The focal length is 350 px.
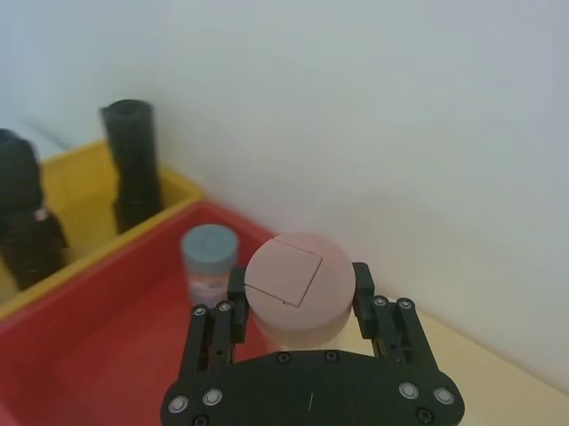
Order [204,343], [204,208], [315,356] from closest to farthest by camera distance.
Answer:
[315,356] → [204,343] → [204,208]

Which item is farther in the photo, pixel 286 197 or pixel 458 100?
pixel 286 197

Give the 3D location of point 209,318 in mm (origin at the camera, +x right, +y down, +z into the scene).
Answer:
(-32, 44, 144)

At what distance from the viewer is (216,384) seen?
10.6 centimetres

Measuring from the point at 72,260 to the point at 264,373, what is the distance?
350mm

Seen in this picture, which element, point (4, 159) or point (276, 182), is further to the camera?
point (276, 182)

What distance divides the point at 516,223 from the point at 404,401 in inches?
7.35

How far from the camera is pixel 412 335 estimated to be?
132 millimetres

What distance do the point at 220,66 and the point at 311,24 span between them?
0.100m

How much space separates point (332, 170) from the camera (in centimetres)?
29.5

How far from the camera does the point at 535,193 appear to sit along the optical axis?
0.710ft

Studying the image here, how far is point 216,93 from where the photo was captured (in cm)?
32.9

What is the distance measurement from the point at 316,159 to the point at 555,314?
0.208 m

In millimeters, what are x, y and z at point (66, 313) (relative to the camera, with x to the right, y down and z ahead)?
(-179, 82, 282)

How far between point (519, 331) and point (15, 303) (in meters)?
0.378

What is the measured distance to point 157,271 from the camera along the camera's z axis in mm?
359

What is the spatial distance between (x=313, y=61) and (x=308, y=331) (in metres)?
0.201

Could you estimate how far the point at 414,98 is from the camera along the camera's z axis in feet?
0.760

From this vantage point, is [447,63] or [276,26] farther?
[276,26]

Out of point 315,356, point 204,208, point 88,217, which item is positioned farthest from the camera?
point 88,217

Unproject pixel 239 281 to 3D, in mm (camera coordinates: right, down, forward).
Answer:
(-21, 31, 156)

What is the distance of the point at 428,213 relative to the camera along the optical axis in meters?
0.261

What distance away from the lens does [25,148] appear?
0.890ft
